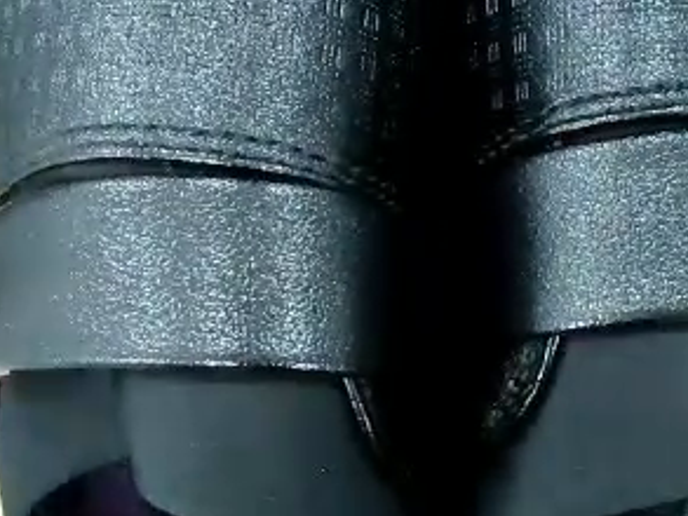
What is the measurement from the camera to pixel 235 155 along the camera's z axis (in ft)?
0.30

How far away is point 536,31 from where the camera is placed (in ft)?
0.31

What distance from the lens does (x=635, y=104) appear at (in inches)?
3.41

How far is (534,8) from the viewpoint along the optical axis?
94 millimetres

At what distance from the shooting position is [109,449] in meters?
0.09

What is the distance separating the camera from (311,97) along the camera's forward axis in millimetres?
94

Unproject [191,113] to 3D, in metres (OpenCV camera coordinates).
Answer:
(-0.017, -0.015, 0.090)

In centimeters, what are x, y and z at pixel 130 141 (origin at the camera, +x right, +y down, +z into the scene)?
(-2.4, -1.2, 9.1)

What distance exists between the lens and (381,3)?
0.10 m

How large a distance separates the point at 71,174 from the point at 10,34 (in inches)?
0.86

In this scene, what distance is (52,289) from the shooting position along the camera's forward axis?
92mm

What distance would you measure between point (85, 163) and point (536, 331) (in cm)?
5.4

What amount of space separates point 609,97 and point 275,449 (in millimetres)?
53

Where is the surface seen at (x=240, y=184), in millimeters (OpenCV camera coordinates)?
(-11, -8, 90)

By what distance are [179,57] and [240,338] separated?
31 millimetres

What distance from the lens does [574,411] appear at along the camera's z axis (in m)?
0.09

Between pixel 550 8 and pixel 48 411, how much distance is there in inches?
2.97

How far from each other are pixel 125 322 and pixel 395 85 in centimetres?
4.3
